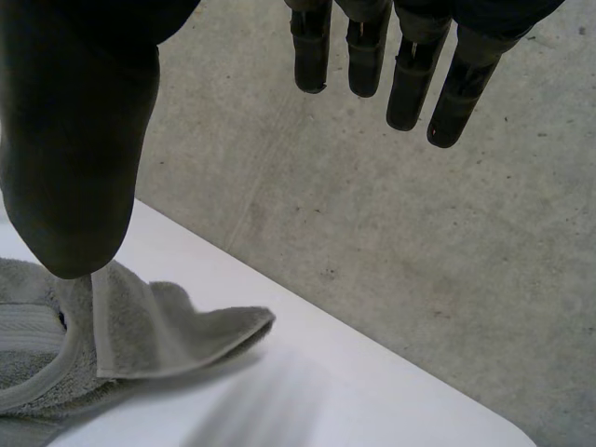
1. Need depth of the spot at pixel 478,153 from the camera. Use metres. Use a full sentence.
The estimated depth of the spot at pixel 478,153 from the camera is 0.593 metres.
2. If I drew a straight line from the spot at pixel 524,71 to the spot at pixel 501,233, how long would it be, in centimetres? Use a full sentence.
The vector from the spot at pixel 524,71 to the spot at pixel 501,233 has a length of 25.4 centimetres.
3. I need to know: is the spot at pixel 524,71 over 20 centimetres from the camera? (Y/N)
Y
